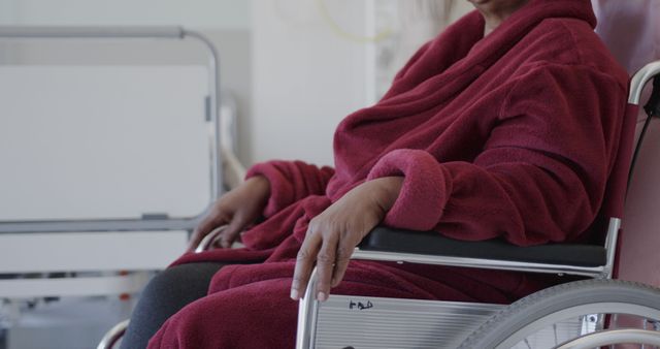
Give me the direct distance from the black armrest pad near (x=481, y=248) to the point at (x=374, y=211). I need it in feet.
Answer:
0.5 feet
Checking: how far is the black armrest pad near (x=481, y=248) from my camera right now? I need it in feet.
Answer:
6.1 feet
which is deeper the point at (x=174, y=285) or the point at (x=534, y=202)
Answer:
the point at (x=174, y=285)
